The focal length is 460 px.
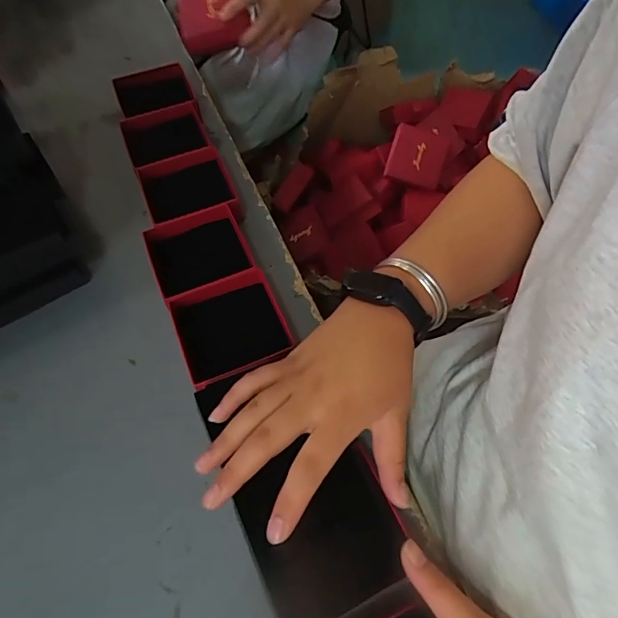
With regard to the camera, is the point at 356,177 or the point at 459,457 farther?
the point at 356,177

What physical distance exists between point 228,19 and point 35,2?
1.173 feet

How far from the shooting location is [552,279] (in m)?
0.236

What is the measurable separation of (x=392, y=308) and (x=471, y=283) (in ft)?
0.268

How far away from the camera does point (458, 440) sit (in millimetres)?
327

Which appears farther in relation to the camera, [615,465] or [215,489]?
[215,489]

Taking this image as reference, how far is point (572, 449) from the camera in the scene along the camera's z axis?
209 millimetres

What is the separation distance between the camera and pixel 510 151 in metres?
0.351

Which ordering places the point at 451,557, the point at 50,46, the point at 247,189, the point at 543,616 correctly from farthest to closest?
1. the point at 50,46
2. the point at 247,189
3. the point at 451,557
4. the point at 543,616

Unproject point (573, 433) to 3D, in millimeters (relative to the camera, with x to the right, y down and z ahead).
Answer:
(121, 57, 209)

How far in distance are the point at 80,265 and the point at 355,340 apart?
29.0cm

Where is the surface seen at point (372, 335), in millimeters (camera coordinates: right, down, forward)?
(40, 16, 287)

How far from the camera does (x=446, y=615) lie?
25.4cm

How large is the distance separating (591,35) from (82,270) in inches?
17.10

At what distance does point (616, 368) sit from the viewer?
190 millimetres

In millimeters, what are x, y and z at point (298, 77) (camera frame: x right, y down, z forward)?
(-22, -475, 934)

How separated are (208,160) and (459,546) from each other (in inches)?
17.08

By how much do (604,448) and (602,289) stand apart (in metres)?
0.069

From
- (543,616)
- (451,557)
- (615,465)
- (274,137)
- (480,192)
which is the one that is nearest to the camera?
(615,465)

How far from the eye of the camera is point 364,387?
10.71 inches

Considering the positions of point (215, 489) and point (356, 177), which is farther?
point (356, 177)

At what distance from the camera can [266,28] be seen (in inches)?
24.20

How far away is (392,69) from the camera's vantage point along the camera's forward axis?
0.929 meters
